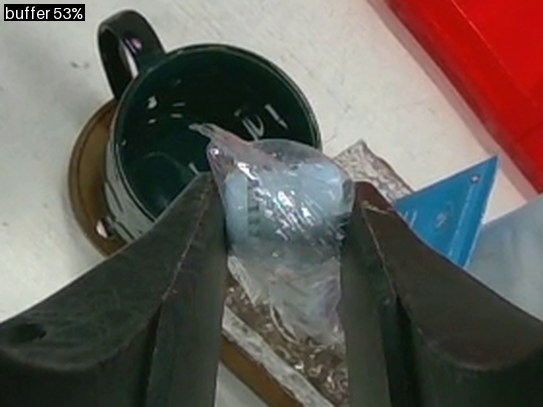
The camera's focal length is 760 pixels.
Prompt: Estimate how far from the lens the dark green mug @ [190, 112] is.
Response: It's about 38.2 cm away.

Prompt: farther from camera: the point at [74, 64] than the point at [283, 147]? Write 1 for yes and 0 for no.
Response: 1

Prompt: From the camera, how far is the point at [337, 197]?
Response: Estimated at 13.1 cm.

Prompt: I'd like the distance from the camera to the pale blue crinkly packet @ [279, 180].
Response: Approximately 13.3 cm.

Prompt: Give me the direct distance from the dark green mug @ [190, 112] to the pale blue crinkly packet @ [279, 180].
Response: Looks like 25.7 cm.

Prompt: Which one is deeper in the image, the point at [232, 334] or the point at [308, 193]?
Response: The point at [232, 334] is further away.

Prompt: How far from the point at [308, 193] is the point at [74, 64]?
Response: 31.5 cm

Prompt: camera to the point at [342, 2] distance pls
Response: Depth: 47.6 cm.

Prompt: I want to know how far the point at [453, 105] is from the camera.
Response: That's 48.7 cm.

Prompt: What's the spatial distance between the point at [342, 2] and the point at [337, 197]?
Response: Estimated: 36.9 cm.

